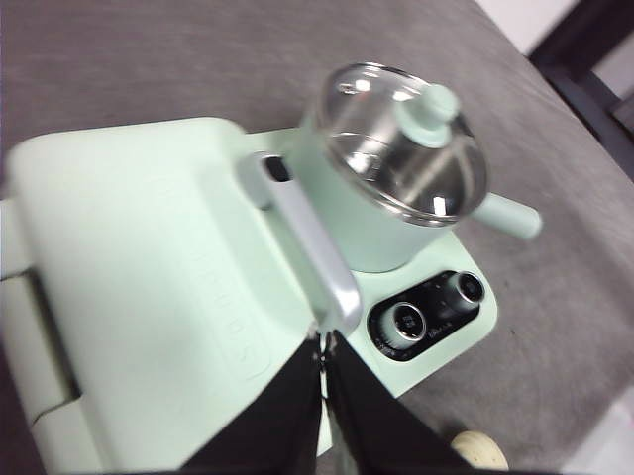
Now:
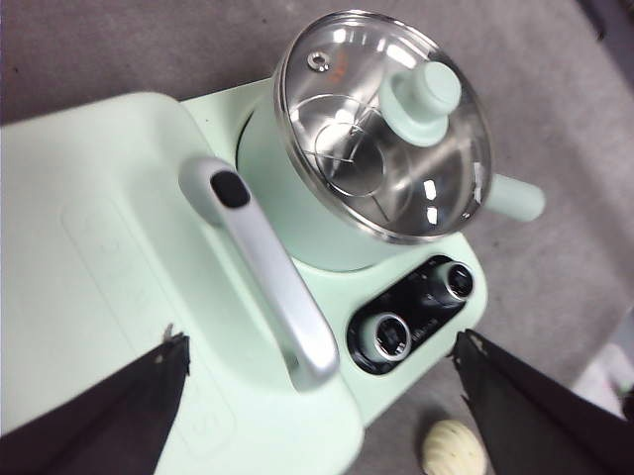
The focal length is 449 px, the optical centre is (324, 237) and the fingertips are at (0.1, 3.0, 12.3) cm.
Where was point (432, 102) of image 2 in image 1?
[436, 110]
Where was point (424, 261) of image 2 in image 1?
[437, 274]
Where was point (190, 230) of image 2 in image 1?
[242, 211]
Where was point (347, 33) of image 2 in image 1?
[365, 82]
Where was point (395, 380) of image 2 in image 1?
[414, 367]
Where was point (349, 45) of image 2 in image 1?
[367, 91]
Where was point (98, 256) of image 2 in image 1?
[173, 217]
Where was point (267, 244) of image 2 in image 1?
[307, 212]
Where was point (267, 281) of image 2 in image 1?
[306, 238]
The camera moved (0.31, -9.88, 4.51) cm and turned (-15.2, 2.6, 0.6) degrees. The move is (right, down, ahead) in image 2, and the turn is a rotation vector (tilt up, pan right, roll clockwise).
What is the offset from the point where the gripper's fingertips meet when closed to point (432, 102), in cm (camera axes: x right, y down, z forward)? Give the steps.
Match in image 1: (436, 110)
Lens distortion: small
With the camera's turn undone = (436, 110) rotated by (15.2, -2.6, -0.6) degrees = (425, -32)
Shift in y = -32 - 102 = -134 px
Pixels from centre = -32 - 237 = -269 px
Depth = (focal length * move down - pixels from centre * move ahead) / shift = (449 * (-9.88) - (-269) * 4.51) / (-134) = (-4436.12 - (-1213.19)) / (-134) = -3222.93 / (-134) = 24.1 cm
Right of the camera = (x - centre x) * depth / focal length = (432 - 324) * 24.1 / 449 = 5.8 cm
Down from the camera = (y - centre y) * depth / focal length = (102 - 237) * 24.1 / 449 = -7.2 cm
From the fingertips = (right, down, depth) - fingertips = (5.8, -7.2, 24.1) - (0.1, 3.0, 12.3) = (5.7, -10.2, 11.8) cm
Would closing now pinch that exact spot? no
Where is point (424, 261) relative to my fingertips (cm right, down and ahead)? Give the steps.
Match in image 1: (437, 274)
Lens distortion: small
With the camera's turn undone = (437, 274) rotated by (15.2, -2.6, -0.6) degrees = (417, 153)
Shift in y = 153 - 261 = -108 px
Pixels from centre = 153 - 237 = -84 px
Depth = (focal length * move down - pixels from centre * move ahead) / shift = (449 * (-9.88) - (-84) * 4.51) / (-108) = (-4436.12 - (-378.84)) / (-108) = -4057.28 / (-108) = 37.6 cm
Right of the camera = (x - centre x) * depth / focal length = (424 - 324) * 37.6 / 449 = 8.4 cm
Down from the camera = (y - centre y) * depth / focal length = (261 - 237) * 37.6 / 449 = 2.0 cm
From the fingertips = (right, down, depth) - fingertips = (8.4, 2.0, 37.6) - (0.1, 3.0, 12.3) = (8.3, -1.0, 25.3) cm
Would closing now pinch that exact spot? no
